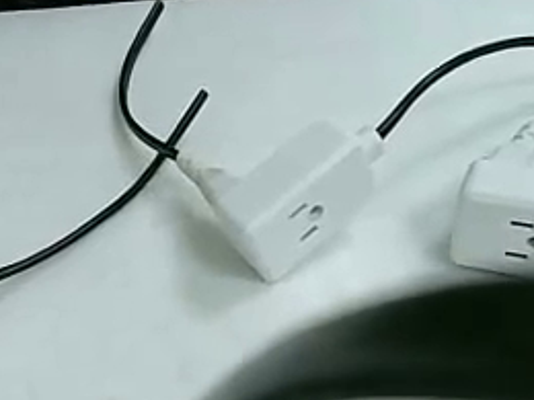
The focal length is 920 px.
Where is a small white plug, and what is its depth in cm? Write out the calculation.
Position in the image: (280, 212)
Endpoints: (221, 224), (353, 133)
Apparent size = √((353 − 221)² + (224 − 133)²) = 160 px
Physical size ≈ 4.9 cm
Depth = focal length × physical size / apparent size = 920 × 4.9 / 160 = 28.2 cm
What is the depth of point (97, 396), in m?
0.280
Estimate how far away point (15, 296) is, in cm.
31.3
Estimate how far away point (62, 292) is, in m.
0.311
